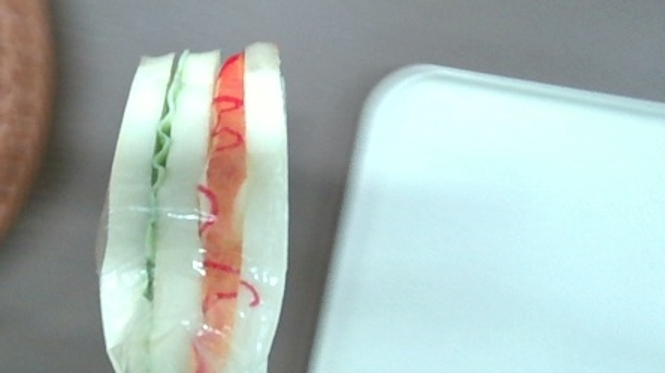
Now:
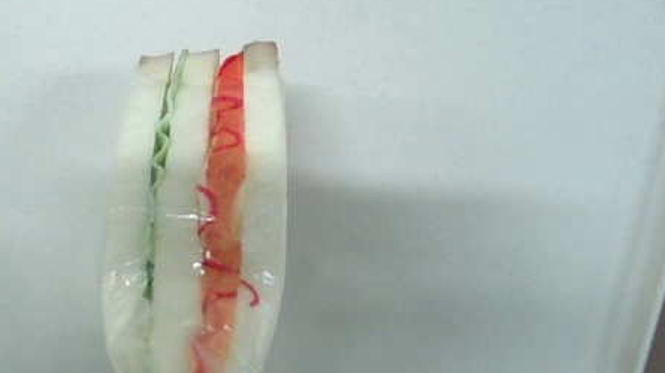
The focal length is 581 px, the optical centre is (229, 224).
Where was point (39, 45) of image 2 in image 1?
[501, 186]
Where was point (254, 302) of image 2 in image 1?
moved
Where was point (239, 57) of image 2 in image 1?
moved
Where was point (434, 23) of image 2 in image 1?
out of view
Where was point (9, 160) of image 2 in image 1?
[459, 260]
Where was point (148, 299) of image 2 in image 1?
moved
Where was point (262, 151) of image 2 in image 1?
moved
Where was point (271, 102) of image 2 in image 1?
moved
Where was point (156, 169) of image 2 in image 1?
moved
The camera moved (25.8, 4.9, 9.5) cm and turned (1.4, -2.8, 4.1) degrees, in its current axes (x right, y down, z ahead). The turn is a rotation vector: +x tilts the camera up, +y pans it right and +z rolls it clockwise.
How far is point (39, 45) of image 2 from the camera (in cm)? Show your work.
In image 1: (501, 186)
Lens distortion: small
Without the rotation = (501, 186) rotated by (-1.4, 2.8, -4.1) degrees = (533, 179)
Parallax in x = 533 − 39 = 494 px
Pixels from centre = 533 − 229 = 304 px
Depth = (focal length × move right − pixels from centre × move ahead) ÷ parallax = (581 × 25.8 − 304 × 9.5) ÷ 494 = (14989.8 − 2888) ÷ 494 = 12101.8 ÷ 494 = 24.5 cm
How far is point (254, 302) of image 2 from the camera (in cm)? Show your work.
In image 1: it moved, so can't triangulate
Depth by eye ≈ 13.7 cm
